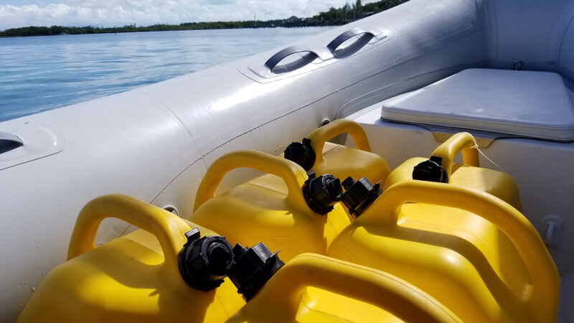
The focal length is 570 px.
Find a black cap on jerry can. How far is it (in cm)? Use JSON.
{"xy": [204, 260], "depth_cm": 78.2}
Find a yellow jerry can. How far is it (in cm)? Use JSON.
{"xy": [271, 205], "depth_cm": 104.6}
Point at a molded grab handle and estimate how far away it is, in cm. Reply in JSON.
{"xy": [133, 217], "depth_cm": 85.3}
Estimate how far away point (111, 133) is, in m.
1.199
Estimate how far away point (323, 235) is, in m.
1.027
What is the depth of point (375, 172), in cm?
130.3
